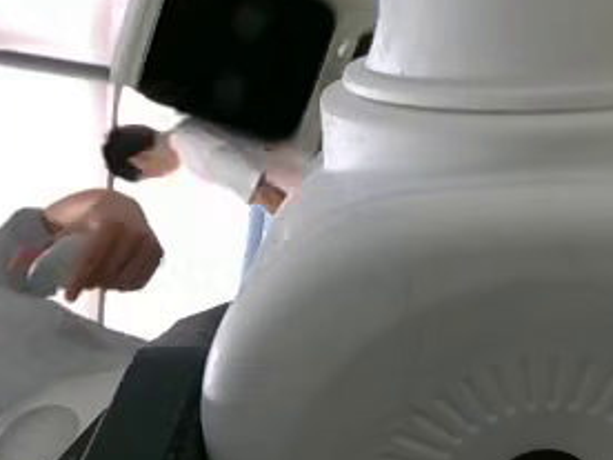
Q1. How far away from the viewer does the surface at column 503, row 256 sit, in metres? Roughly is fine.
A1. Approximately 0.06 m

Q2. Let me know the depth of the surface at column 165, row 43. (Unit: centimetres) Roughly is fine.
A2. Approximately 22 cm

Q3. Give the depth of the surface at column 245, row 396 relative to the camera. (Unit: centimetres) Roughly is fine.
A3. Approximately 7 cm

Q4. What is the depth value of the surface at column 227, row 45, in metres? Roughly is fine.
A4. Approximately 0.22 m

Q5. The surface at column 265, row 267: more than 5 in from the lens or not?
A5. No

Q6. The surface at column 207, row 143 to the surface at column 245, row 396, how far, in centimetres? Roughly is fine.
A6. Approximately 17 cm

